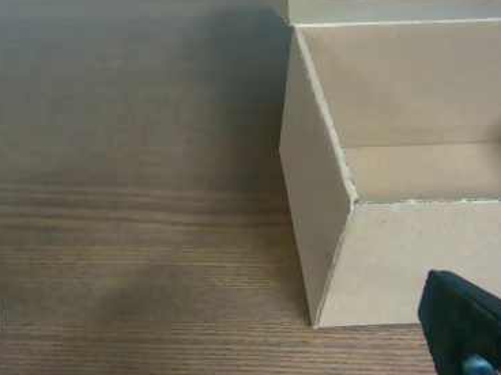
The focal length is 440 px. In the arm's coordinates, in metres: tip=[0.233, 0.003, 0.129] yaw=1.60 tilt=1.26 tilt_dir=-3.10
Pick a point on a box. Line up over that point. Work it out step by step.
Box: at (467, 117)
Going straight down, the gripper lands: below the picture
Error right in the picture ≈ 0.176 m
Error up in the picture ≈ 0.189 m
Picture right, in the arm's axes = (cos(yaw), sin(yaw)) = (cos(1.60), sin(1.60)) = (-0.029, 1.000)
Picture up, in the arm's axes = (-sin(yaw), cos(yaw)) = (-1.000, -0.029)
Move = error right × picture right + error up × picture up = 0.176 × (-0.029, 1.000) + 0.189 × (-1.000, -0.029) = (-0.194, 0.171) m
New position = tip + move = (0.233, 0.003) + (-0.194, 0.171) = (0.039, 0.174) m
Distance to move = √((-0.194)² + 0.171²) = 0.259 m
Lined up already (within 0.02 m)? 0.259 ≥ 0.02, so no
